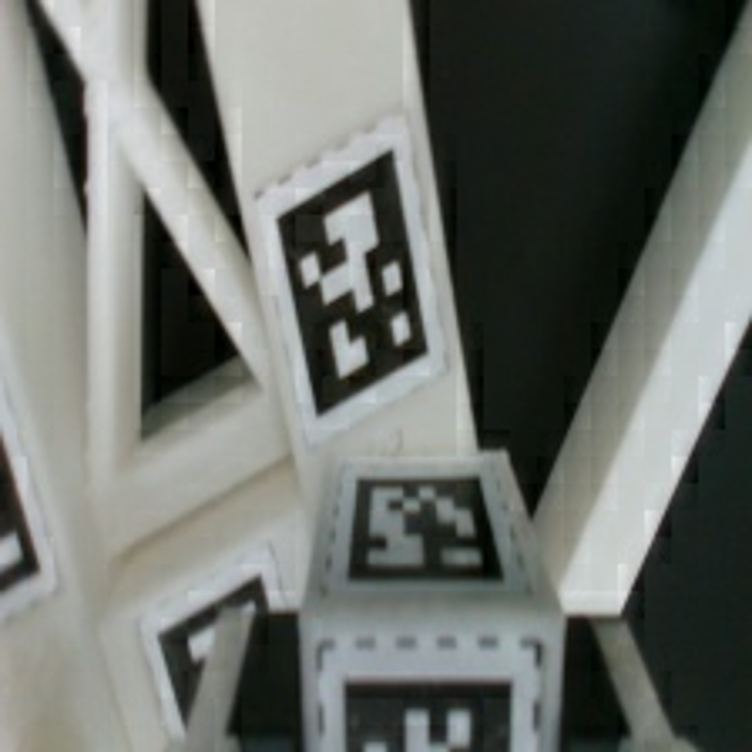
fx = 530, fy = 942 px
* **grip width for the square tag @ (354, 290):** 4 centimetres
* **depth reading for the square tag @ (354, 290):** 14 centimetres
